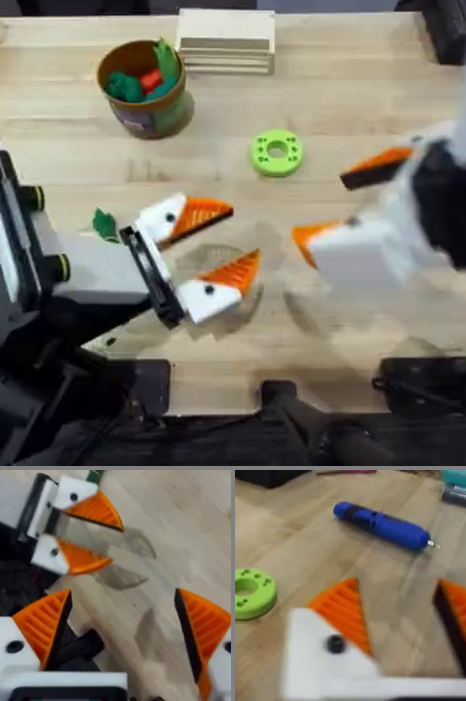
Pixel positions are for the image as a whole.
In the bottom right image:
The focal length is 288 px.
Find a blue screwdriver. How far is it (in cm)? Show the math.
Position in the image: (381, 525)
Edge pixels: (334, 506), (433, 545)
Size in pixels = √((433 - 334)² + (545 - 506)²) = 106 px
Real size ≈ 21.6 cm
Distance from the camera = focal length · real size / size in pixels = 288 · 21.6 / 106 = 58.7 cm
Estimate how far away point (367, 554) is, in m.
0.528
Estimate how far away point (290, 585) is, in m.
0.438
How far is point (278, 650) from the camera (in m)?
0.344
